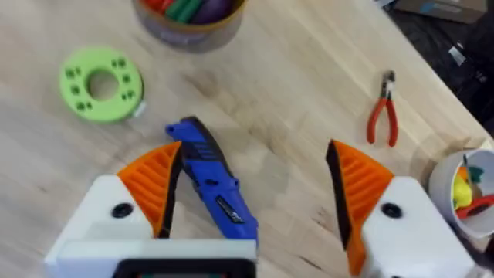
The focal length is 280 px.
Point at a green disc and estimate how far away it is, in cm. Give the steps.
Position in the image: (101, 83)
Edge pixels: (101, 48), (101, 121)
Span in the image = 121 − 48 = 73 px
True span ≈ 8.8 cm
Depth = focal length × true span / span in the image = 280 × 8.8 / 73 = 33.8 cm
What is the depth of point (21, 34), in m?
0.33
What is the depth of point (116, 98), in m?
0.34
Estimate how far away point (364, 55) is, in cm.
48.6
